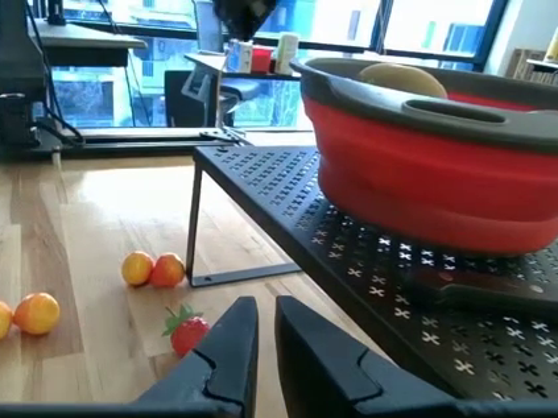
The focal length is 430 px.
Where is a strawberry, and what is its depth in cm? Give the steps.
Position in the image: (186, 330)
Edges: (171, 335), (200, 313)
Apparent span = √((200 − 171)² + (335 − 313)²) = 36 px
Physical span ≈ 2.8 cm
Depth = focal length × physical span ÷ apparent span = 430 × 2.8 ÷ 36 = 33.4 cm
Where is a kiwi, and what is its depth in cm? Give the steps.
Position in the image: (395, 77)
Edges: (363, 70), (442, 85)
Apparent span = √((442 − 363)² + (85 − 70)²) = 80 px
Physical span ≈ 4.9 cm
Depth = focal length × physical span ÷ apparent span = 430 × 4.9 ÷ 80 = 26.3 cm
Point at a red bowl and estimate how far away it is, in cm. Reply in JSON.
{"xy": [474, 193], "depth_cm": 18.5}
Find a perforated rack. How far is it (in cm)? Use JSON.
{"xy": [491, 355], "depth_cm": 15.5}
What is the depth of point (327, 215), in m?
0.26
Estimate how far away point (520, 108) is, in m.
0.30
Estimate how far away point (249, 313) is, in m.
0.09
